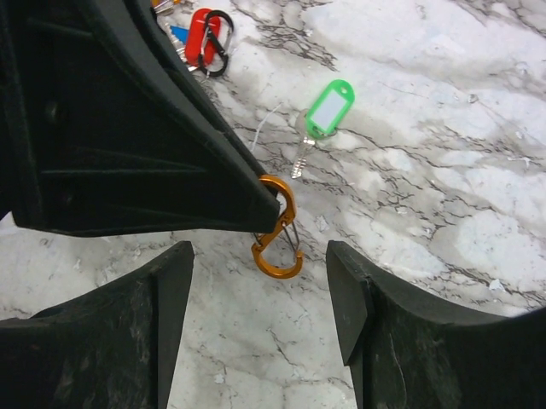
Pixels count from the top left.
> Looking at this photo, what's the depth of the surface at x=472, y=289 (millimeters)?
About 223 millimeters
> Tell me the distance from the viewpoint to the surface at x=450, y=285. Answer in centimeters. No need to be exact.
About 22 centimeters
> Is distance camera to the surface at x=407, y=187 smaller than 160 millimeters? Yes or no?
No
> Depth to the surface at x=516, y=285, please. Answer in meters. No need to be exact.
About 0.22 meters
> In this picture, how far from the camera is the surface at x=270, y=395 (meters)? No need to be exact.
About 0.22 meters
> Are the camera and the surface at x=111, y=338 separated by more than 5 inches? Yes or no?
No
